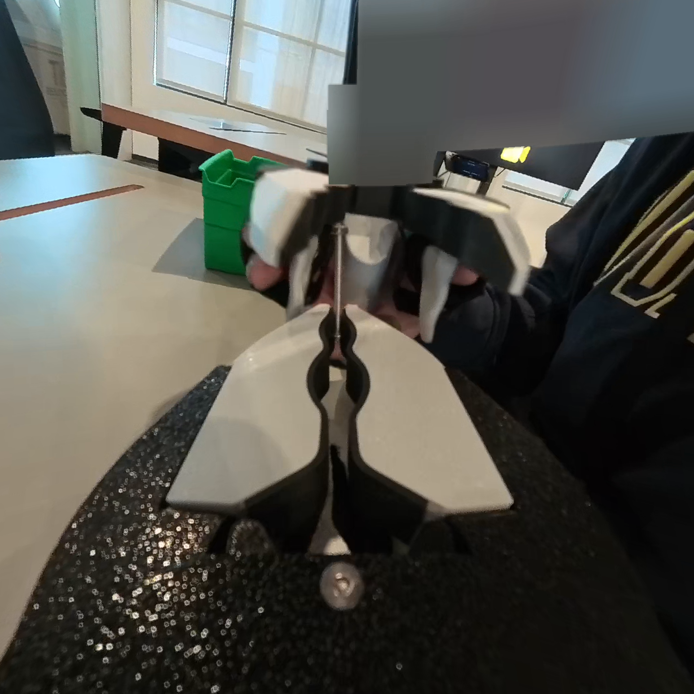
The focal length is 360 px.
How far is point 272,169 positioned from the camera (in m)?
0.14

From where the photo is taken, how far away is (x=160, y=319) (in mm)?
288

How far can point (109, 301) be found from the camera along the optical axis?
29.0cm

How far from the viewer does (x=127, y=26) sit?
325.9cm

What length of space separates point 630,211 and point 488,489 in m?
0.28

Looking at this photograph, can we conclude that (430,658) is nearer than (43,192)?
Yes

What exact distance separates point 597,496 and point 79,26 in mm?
4724

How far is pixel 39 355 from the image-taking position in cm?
21.9

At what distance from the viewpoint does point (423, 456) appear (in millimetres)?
74

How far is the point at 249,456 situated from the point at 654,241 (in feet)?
0.85

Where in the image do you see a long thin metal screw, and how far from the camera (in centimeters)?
(340,276), 14.0 centimeters

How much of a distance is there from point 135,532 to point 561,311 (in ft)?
1.16

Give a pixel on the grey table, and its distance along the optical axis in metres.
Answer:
(47, 323), 0.247 metres

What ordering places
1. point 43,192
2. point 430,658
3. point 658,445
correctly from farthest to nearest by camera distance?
point 43,192
point 658,445
point 430,658

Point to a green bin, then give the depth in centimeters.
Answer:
(229, 220), 35.9 centimeters

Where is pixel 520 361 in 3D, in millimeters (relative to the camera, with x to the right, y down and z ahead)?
(147, 11, 315)

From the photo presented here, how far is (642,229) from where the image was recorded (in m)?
0.24

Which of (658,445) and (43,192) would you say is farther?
(43,192)

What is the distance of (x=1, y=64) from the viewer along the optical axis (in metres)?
0.91

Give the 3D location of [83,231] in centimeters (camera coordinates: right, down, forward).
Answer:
(-29.2, -12.9, 38.6)
